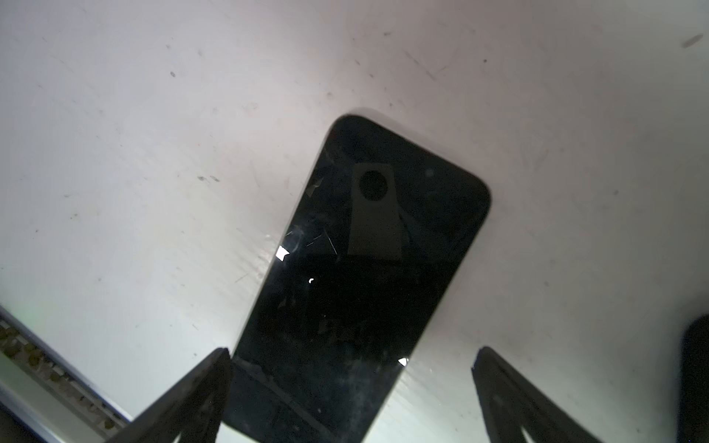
what is distance between the spot at [595, 74] and the phone at [365, 268]
In cm, please.
12.0 cm

what is the distance from camera to the spot at [119, 397] minus the distance to the spot at [295, 23]
In cm, please.
2.2 cm

Depth to the spot at [595, 74], please. In cm, please.
10.0 cm

How far is the phone at [365, 268] from where the picture was taken (cm)?
10.9 cm

Work out how far the spot at [455, 414] is from the camera's viewpoint. In cm, please.
11.8 cm

